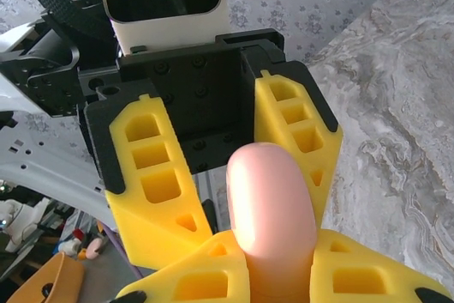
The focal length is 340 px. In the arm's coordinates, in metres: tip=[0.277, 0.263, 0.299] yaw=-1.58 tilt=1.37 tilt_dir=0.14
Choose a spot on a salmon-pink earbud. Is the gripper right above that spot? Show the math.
Salmon-pink earbud: pixel (272, 223)
Spot straight below the gripper: (279, 251)
Gap right in the picture ≈ 0.011 m (measured in the arm's xy plane; from this camera angle, the point appears left of the landing spot)
Gap up in the picture ≈ -0.005 m (measured in the arm's xy plane; from this camera angle, the point appears above the landing spot)
Picture right, in the arm's axes = (cos(yaw), sin(yaw)) = (cos(-1.58), sin(-1.58)) = (-0.009, -1.000)
Picture up, in the arm's axes = (-sin(yaw), cos(yaw)) = (1.000, -0.009)
Move = gap right × picture right + gap up × picture up = 0.011 × (-0.009, -1.000) + (-0.005) × (1.000, -0.009) = (-0.005, -0.011) m
Goal = tip + move = (0.277, 0.263) + (-0.005, -0.011) = (0.272, 0.252) m
Distance to move = √((-0.005)² + (-0.011)²) = 0.012 m
Lined up (within 0.02 m)? 0.012 < 0.02, so yes
